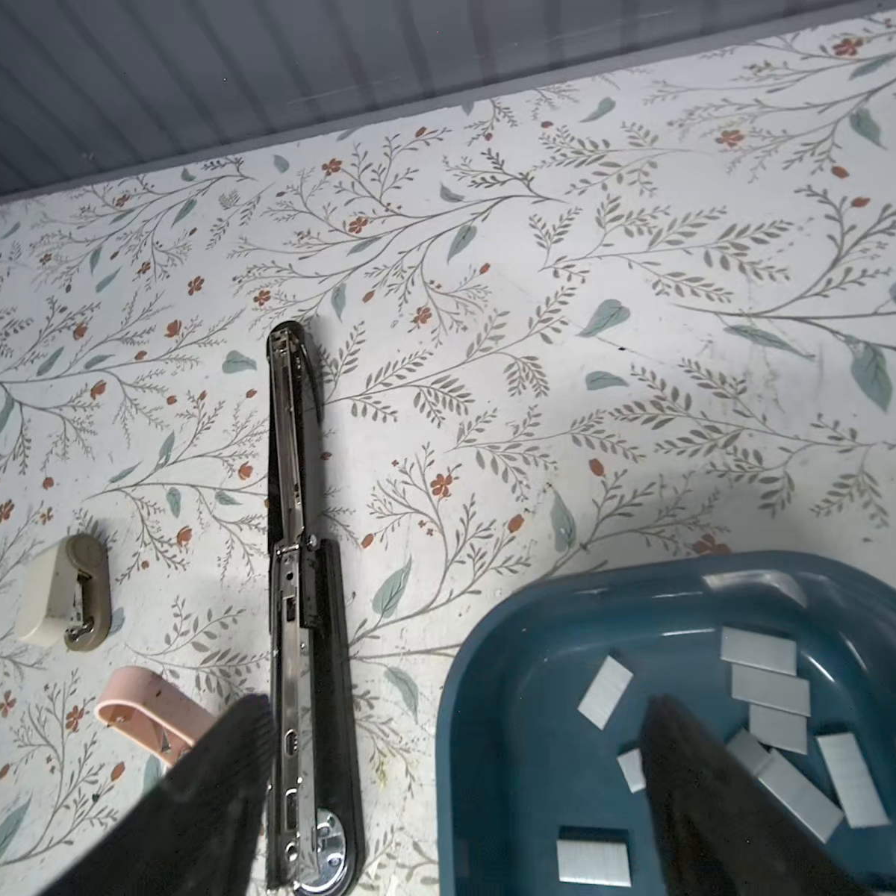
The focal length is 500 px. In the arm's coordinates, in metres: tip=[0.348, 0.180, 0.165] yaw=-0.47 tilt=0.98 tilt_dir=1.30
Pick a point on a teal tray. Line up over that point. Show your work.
Teal tray: at (513, 775)
Spot straight below the gripper: (548, 717)
Gap right in the picture ≈ -0.016 m
Gap up in the picture ≈ -0.021 m
Picture right, in the arm's axes = (cos(yaw), sin(yaw)) = (cos(-0.47), sin(-0.47)) = (0.892, -0.453)
Picture up, in the arm's axes = (-sin(yaw), cos(yaw)) = (0.453, 0.892)
Move = gap right * picture right + gap up * picture up = -0.016 * (0.892, -0.453) + (-0.021) * (0.453, 0.892) = (-0.024, -0.011) m
New position = tip + move = (0.348, 0.180) + (-0.024, -0.011) = (0.324, 0.169) m
Distance to move = sqrt((-0.024)^2 + (-0.011)^2) = 0.026 m
Lined up before moving (within 0.02 m)? 0.026 >= 0.02, so no
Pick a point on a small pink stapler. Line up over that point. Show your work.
Small pink stapler: at (140, 710)
Spot straight below the gripper: (548, 717)
Gap right in the picture ≈ -0.175 m
Gap up in the picture ≈ 0.005 m
Picture right, in the arm's axes = (cos(yaw), sin(yaw)) = (cos(-0.47), sin(-0.47)) = (0.892, -0.453)
Picture up, in the arm's axes = (-sin(yaw), cos(yaw)) = (0.453, 0.892)
Move = gap right * picture right + gap up * picture up = -0.175 * (0.892, -0.453) + 0.005 * (0.453, 0.892) = (-0.154, 0.084) m
New position = tip + move = (0.348, 0.180) + (-0.154, 0.084) = (0.194, 0.264) m
Distance to move = sqrt((-0.154)^2 + 0.084^2) = 0.175 m
Lined up before moving (within 0.02 m)? 0.175 >= 0.02, so no
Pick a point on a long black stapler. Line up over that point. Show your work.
Long black stapler: at (302, 605)
Spot straight below the gripper: (548, 717)
Gap right in the picture ≈ -0.117 m
Gap up in the picture ≈ 0.048 m
Picture right, in the arm's axes = (cos(yaw), sin(yaw)) = (cos(-0.47), sin(-0.47)) = (0.892, -0.453)
Picture up, in the arm's axes = (-sin(yaw), cos(yaw)) = (0.453, 0.892)
Move = gap right * picture right + gap up * picture up = -0.117 * (0.892, -0.453) + 0.048 * (0.453, 0.892) = (-0.083, 0.096) m
New position = tip + move = (0.348, 0.180) + (-0.083, 0.096) = (0.265, 0.276) m
Distance to move = sqrt((-0.083)^2 + 0.096^2) = 0.127 m
Lined up before moving (within 0.02 m)? 0.127 >= 0.02, so no
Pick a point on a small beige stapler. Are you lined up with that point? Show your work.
Small beige stapler: at (67, 594)
Spot straight below the gripper: (548, 717)
Gap right in the picture ≈ -0.275 m
Gap up in the picture ≈ 0.064 m
Picture right, in the arm's axes = (cos(yaw), sin(yaw)) = (cos(-0.47), sin(-0.47)) = (0.892, -0.453)
Picture up, in the arm's axes = (-sin(yaw), cos(yaw)) = (0.453, 0.892)
Move = gap right * picture right + gap up * picture up = -0.275 * (0.892, -0.453) + 0.064 * (0.453, 0.892) = (-0.216, 0.182) m
New position = tip + move = (0.348, 0.180) + (-0.216, 0.182) = (0.132, 0.362) m
Distance to move = sqrt((-0.216)^2 + 0.182^2) = 0.282 m
Lined up (within 0.02 m)? 0.282 >= 0.02, so no
